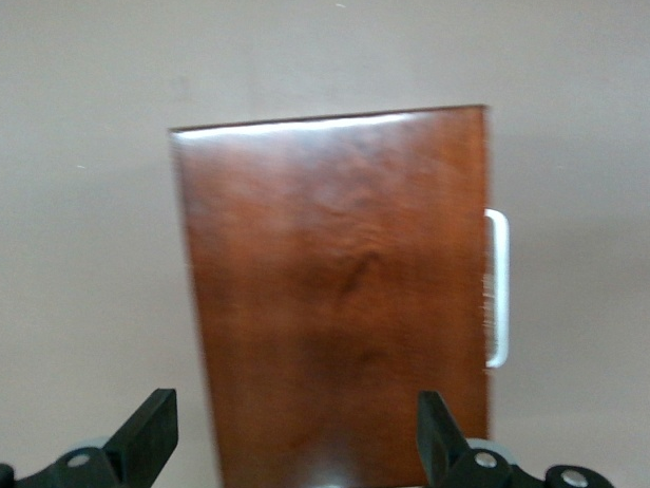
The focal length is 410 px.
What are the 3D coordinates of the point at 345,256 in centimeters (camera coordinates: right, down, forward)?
(1.7, 1.0, 34.3)

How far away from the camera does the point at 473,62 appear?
1.690 ft

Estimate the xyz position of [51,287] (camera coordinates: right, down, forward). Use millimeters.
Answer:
(-381, 61, 563)

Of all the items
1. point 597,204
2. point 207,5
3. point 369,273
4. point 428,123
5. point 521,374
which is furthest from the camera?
point 521,374

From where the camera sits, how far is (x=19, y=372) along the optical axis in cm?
58.5

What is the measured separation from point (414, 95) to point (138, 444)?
50.2cm

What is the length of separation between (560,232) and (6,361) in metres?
0.80

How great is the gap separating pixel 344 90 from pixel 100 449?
1.600 feet

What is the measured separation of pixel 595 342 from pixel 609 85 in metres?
0.35

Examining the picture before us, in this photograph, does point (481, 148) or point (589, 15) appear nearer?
point (481, 148)

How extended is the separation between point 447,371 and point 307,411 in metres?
0.13

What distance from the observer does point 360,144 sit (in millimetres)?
328

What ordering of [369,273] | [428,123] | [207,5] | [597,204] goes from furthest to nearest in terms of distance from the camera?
[597,204]
[207,5]
[369,273]
[428,123]

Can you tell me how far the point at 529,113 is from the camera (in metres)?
0.53

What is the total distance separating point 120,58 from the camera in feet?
1.68

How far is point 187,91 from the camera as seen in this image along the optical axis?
52.0 cm

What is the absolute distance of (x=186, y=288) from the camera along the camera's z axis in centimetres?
56.5

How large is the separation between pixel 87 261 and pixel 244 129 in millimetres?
369

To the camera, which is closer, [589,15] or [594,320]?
[589,15]

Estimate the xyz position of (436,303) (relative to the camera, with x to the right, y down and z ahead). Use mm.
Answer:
(96, 51, 351)

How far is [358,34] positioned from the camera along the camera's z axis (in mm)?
509

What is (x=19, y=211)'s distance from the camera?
545 millimetres

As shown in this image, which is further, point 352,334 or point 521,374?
point 521,374
